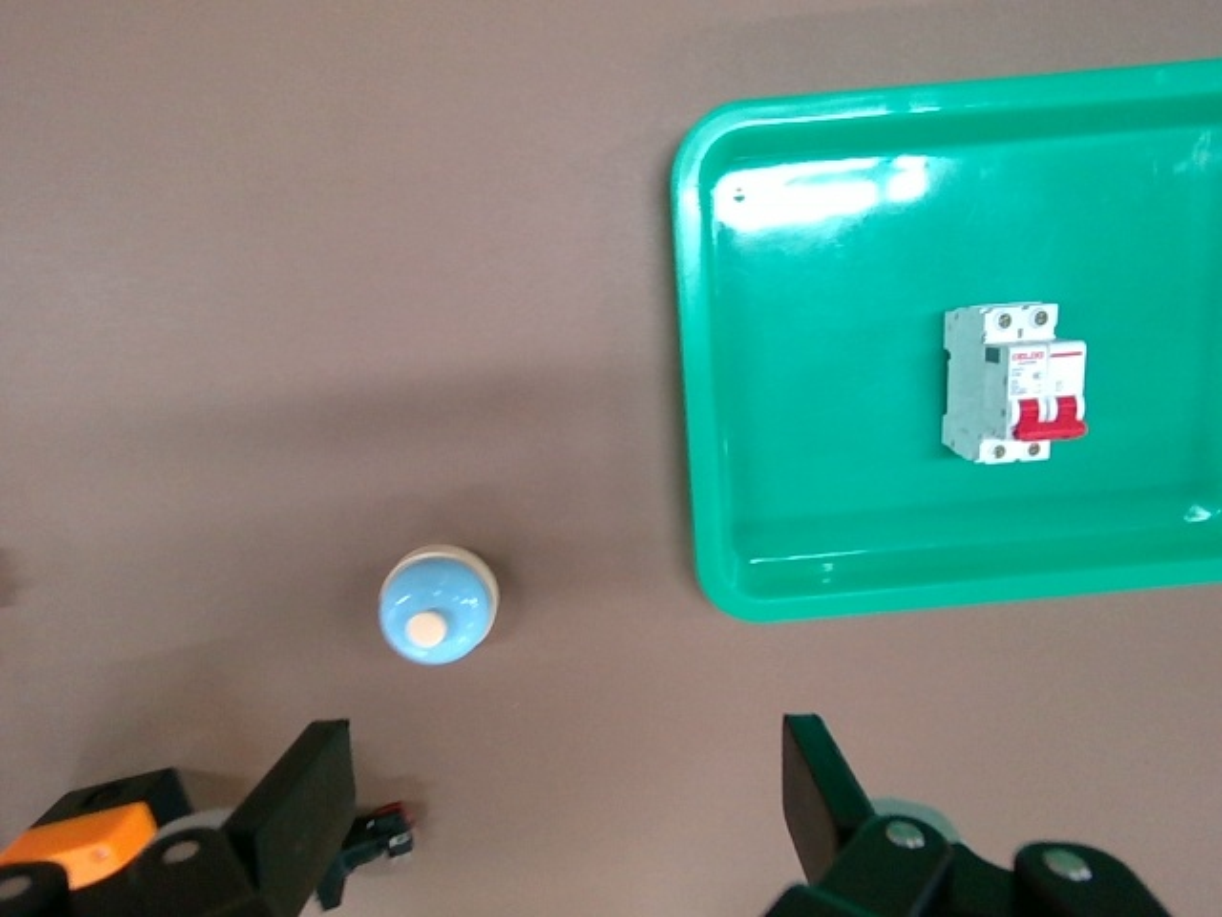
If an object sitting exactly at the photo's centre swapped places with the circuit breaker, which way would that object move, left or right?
Right.
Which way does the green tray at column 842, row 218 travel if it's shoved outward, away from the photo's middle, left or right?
Right.
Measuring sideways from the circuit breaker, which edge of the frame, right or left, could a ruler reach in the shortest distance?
Right.
